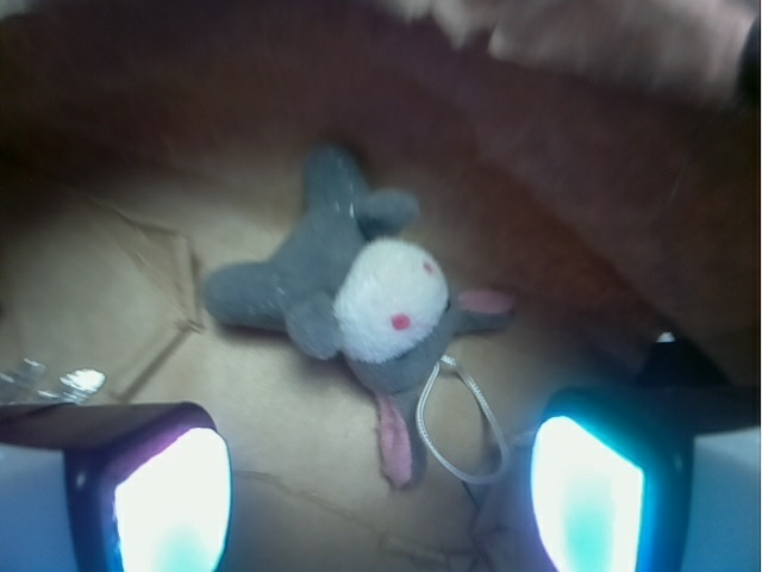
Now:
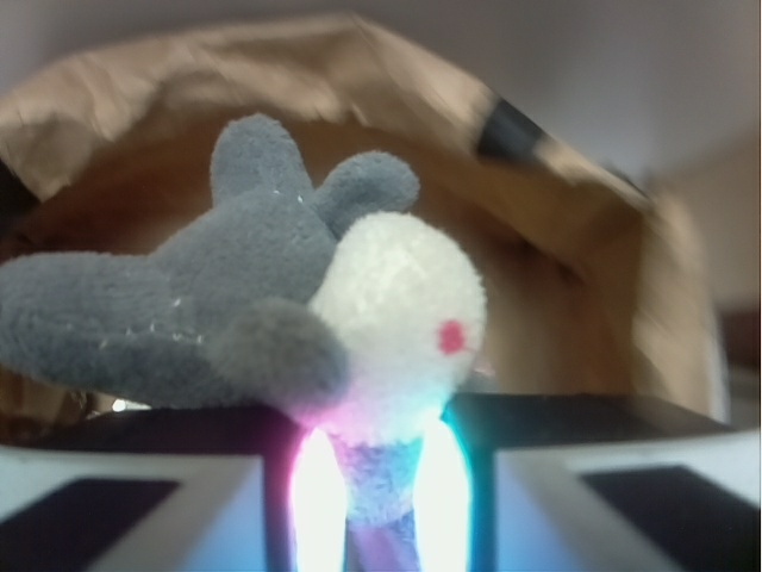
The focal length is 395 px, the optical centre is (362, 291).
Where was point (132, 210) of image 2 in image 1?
[115, 158]
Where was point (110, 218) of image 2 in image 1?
[83, 160]
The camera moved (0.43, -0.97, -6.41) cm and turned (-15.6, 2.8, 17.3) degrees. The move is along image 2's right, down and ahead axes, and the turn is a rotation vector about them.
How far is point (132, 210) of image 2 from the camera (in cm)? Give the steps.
In image 1: (115, 158)
Lens distortion: too large to triangulate
Depth by eye ≈ 16.3 cm
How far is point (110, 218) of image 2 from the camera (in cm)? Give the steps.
In image 1: (83, 160)
Lens distortion: too large to triangulate
Depth by eye ≈ 16.3 cm
